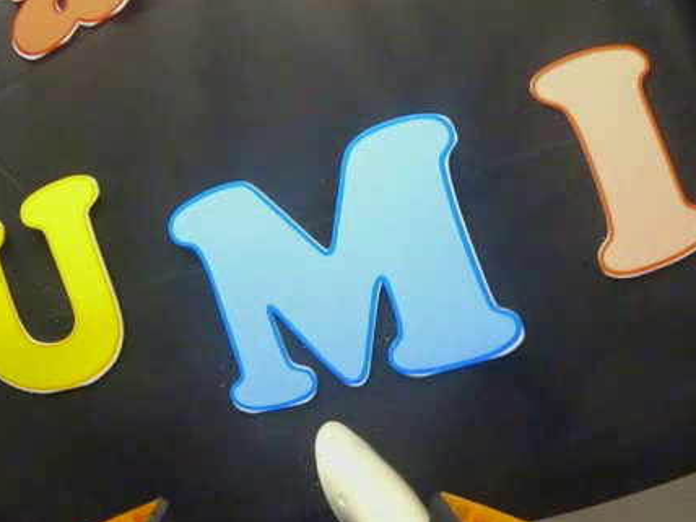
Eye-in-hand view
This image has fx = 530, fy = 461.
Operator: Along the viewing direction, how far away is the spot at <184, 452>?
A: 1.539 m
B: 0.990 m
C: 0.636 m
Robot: C: 0.636 m
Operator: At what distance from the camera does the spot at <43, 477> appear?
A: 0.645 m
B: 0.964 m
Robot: A: 0.645 m
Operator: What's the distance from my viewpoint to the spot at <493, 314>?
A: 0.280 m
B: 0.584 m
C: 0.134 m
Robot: B: 0.584 m
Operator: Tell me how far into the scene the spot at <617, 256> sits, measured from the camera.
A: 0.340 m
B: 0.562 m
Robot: B: 0.562 m
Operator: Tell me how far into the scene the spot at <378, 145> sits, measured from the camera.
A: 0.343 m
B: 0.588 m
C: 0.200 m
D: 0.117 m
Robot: B: 0.588 m
